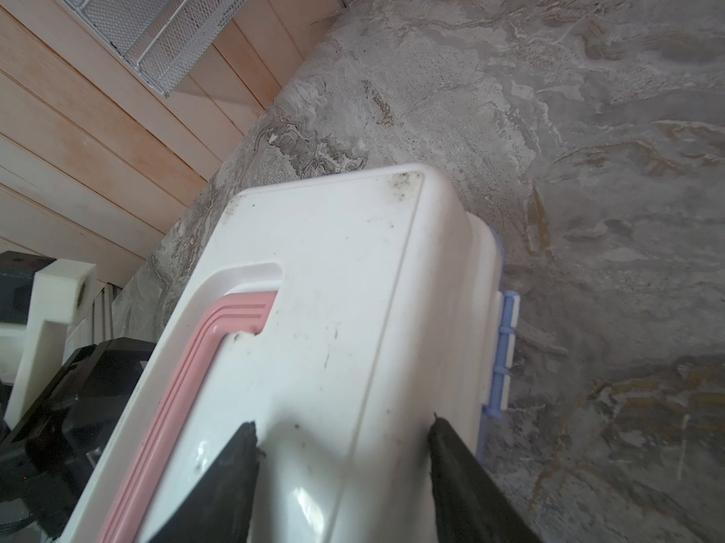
Estimate how far from the lens point column 287, row 372 is. -> ~3.9 inches
Next, the distance between point column 287, row 372 and point column 456, row 118. -> ~11.2 inches
Which lies at a shorter distance from the camera: point column 21, row 118 or point column 456, row 118? -> point column 456, row 118
